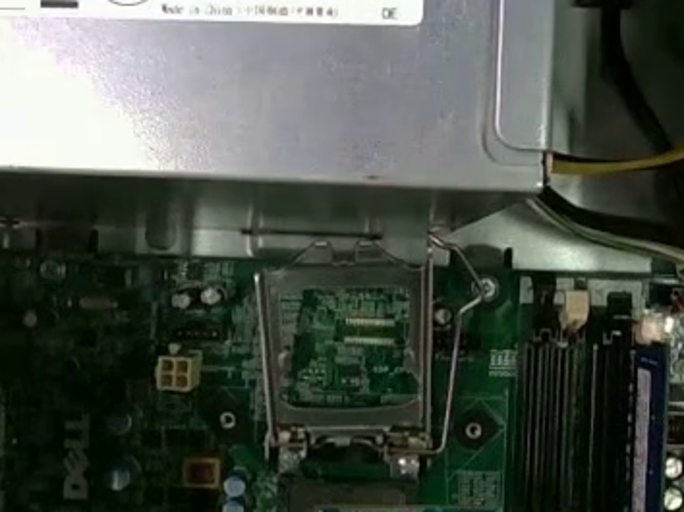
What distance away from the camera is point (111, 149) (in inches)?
3.70

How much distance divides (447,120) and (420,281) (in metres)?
0.143

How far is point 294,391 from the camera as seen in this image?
9.21 inches

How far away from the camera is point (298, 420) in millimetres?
230

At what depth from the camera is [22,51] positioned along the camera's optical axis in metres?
0.094

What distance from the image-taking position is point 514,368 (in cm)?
23.1

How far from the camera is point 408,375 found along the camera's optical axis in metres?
0.232

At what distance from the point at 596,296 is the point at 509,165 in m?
0.147

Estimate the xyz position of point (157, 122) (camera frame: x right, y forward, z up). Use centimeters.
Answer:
(-2.2, 9.4, 1.6)

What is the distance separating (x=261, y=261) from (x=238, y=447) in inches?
2.26

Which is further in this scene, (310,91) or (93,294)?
(93,294)

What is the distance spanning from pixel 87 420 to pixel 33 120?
16.2cm

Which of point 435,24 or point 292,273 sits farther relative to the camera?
point 292,273

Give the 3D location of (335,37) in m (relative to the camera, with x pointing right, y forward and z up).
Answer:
(-0.001, 0.093, 0.026)

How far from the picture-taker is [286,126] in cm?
9.3

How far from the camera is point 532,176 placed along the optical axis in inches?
3.61

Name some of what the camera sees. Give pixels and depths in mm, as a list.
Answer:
- socket [346, 350]: 234 mm

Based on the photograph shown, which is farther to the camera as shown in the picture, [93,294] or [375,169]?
[93,294]
